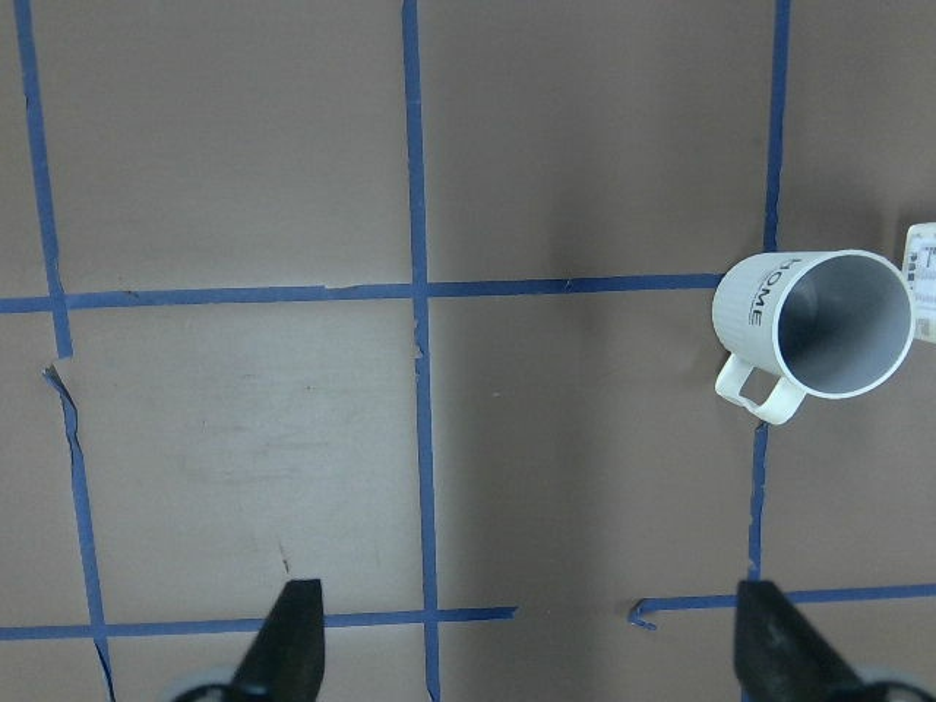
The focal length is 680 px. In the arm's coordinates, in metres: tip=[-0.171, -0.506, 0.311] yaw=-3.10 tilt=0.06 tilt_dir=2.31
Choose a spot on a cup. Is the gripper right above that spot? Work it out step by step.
Cup: at (824, 321)
Where the gripper would land: (473, 369)
Error right in the picture ≈ 0.236 m
Error up in the picture ≈ 0.031 m
Picture right, in the arm's axes = (cos(yaw), sin(yaw)) = (cos(-3.10), sin(-3.10)) = (-0.999, -0.042)
Picture up, in the arm's axes = (-sin(yaw), cos(yaw)) = (0.042, -0.999)
Move = error right · picture right + error up · picture up = 0.236 · (-0.999, -0.042) + 0.031 · (0.042, -0.999) = (-0.234, -0.041) m
New position = tip + move = (-0.171, -0.506) + (-0.234, -0.041) = (-0.405, -0.547) m
Length of the move = √((-0.234)² + (-0.041)²) = 0.238 m
Lined up (within 0.02 m)? 0.238 ≥ 0.02, so no
